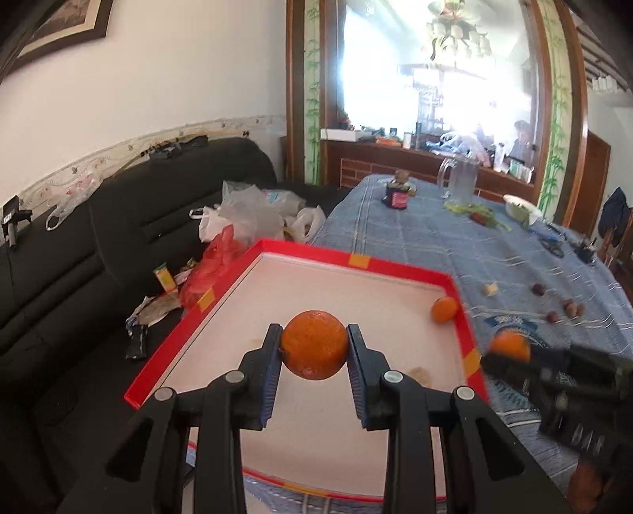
Operator: Depth to the white bowl near <520, 208>, please.
Robot: Around 20 in.
Operator: Is the black sofa near <119, 222> nearer to the camera than the red-rimmed tray near <356, 261>, or the other way round?
Robot: The red-rimmed tray.
Operator: How far away does the surface at <461, 270> sit from the point where this was shot?
Robot: Around 13 in.
Operator: How much further from the lens than the surface at <161, 320> is the surface at <289, 123>?
Robot: Around 26 in.
